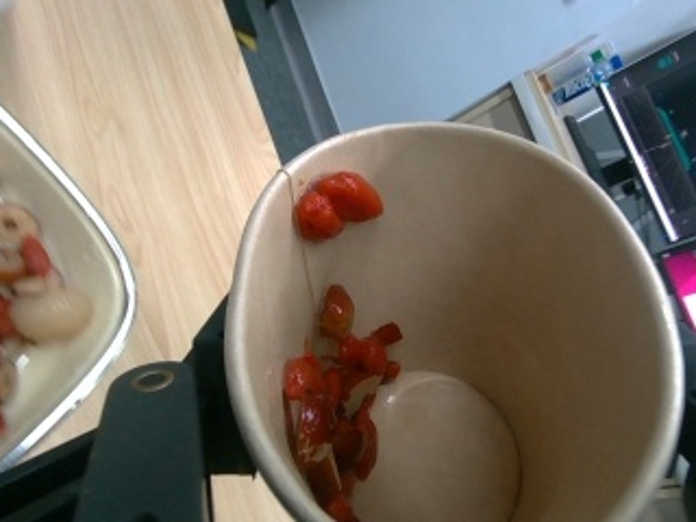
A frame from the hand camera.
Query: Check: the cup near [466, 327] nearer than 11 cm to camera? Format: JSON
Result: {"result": false}
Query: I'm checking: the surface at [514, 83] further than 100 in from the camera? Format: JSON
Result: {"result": false}
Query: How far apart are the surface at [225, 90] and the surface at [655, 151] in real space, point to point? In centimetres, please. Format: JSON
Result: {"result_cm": 161.2}
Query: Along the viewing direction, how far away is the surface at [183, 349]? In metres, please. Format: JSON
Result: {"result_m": 0.343}
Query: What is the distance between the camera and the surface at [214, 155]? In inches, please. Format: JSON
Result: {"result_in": 17.1}
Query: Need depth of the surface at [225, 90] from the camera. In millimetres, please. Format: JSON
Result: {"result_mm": 480}
